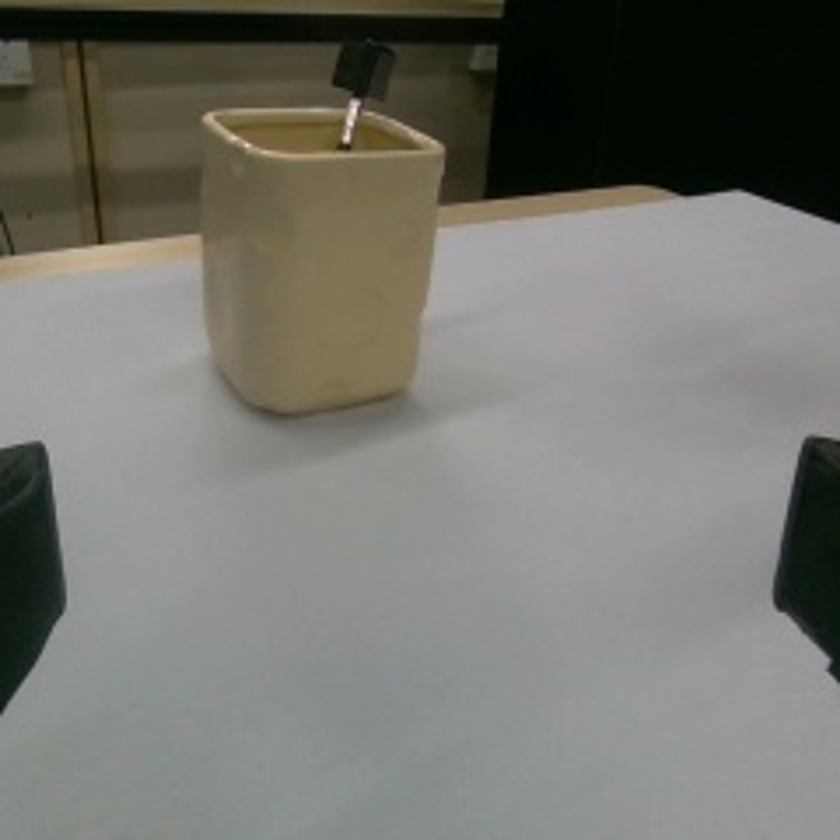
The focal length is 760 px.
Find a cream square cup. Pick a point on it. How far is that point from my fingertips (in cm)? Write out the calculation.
Where the fingertips would meet: at (408, 470), depth ≈ 11.4 cm
Cream square cup: at (313, 211), depth ≈ 26.8 cm
Ahead = object depth - fingertip depth = 26.8 - 11.4 = 15.4 cm
Right of the fingertips ≈ -2.1 cm
Down from the fingertips ≈ -8.1 cm
Total distance = √(ahead² + right² + down²) = √(15.4² + (-2.1)² + (-8.1)²) = 17.5 cm
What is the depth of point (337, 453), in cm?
30.1
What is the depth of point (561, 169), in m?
1.533
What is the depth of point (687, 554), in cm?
26.5
